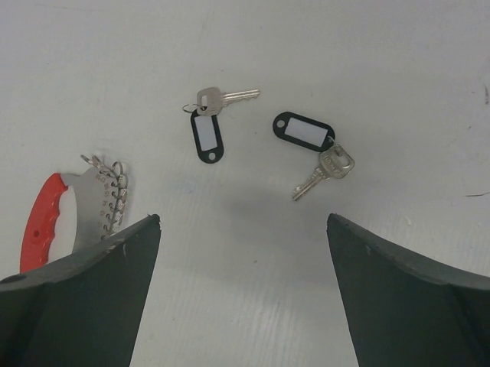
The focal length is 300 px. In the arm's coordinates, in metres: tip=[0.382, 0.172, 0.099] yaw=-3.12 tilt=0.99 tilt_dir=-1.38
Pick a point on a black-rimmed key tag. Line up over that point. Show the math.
Black-rimmed key tag: pixel (300, 130)
Where the gripper would land: (270, 219)
Offset right in the image ≈ 0.024 m
Offset up in the image ≈ 0.066 m
Image right, in the arm's axes = (cos(yaw), sin(yaw)) = (cos(-3.12), sin(-3.12)) = (-1.000, -0.022)
Image up, in the arm's axes = (-sin(yaw), cos(yaw)) = (0.022, -1.000)
Move = offset right * image right + offset up * image up = 0.024 * (-1.000, -0.022) + 0.066 * (0.022, -1.000) = (-0.023, -0.067) m
New position = tip + move = (0.382, 0.172) + (-0.023, -0.067) = (0.359, 0.105) m
Length of the move = sqrt((-0.023)^2 + (-0.067)^2) = 0.071 m
Lined up before moving (within 0.02 m)? 0.071 >= 0.02, so no
